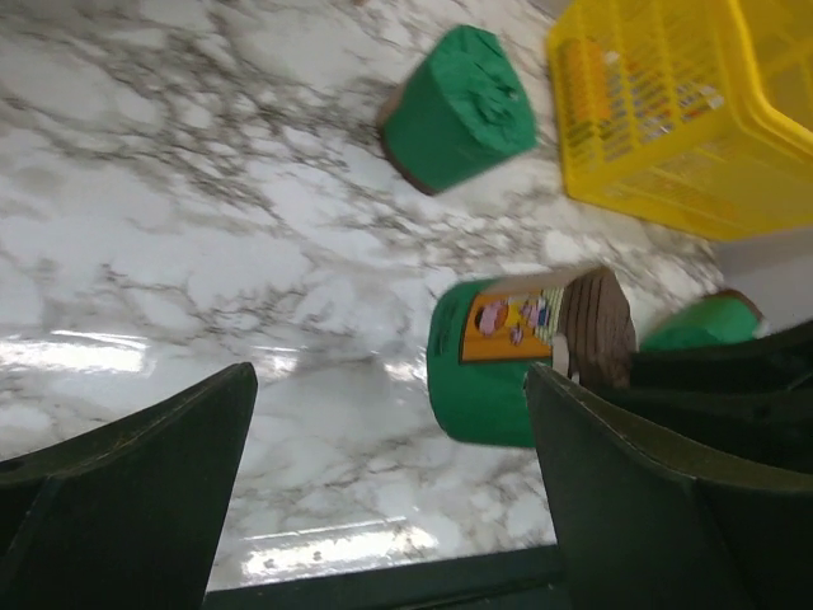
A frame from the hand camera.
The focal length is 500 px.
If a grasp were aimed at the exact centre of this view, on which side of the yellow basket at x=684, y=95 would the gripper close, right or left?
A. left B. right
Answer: A
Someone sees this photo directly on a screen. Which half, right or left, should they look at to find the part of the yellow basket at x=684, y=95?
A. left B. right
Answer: B
